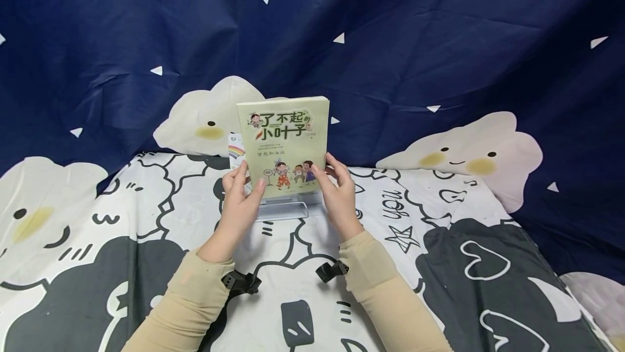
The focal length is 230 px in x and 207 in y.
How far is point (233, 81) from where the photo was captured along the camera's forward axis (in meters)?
0.53

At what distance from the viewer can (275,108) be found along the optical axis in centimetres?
37.2

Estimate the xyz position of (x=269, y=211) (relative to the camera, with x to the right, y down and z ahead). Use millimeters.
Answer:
(-88, 96, 555)

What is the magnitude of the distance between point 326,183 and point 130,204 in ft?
1.55

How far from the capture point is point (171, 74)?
1.697ft

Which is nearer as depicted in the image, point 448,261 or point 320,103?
point 320,103

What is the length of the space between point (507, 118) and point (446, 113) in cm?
18.0

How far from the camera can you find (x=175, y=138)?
0.65 m

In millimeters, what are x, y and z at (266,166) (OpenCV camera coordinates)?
(-76, -19, 435)

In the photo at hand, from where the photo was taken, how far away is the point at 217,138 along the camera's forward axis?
2.154 ft

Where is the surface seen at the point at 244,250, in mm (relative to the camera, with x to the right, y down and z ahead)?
(-127, 170, 478)

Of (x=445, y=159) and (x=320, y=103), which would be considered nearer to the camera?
(x=320, y=103)

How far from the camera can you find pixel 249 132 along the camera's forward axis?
15.47 inches

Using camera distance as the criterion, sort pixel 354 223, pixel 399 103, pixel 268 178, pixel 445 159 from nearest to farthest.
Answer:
pixel 354 223 → pixel 268 178 → pixel 399 103 → pixel 445 159

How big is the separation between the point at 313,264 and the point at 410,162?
0.45 meters

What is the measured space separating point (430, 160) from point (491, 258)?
1.021ft

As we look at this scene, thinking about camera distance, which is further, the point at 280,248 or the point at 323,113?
the point at 280,248

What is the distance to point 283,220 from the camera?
21.29 inches

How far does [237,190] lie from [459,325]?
451mm

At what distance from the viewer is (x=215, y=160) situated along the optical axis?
2.278 ft

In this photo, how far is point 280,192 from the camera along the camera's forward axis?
48.3cm

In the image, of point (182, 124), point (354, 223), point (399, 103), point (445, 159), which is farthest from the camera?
point (445, 159)

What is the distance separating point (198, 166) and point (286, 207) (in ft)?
0.99
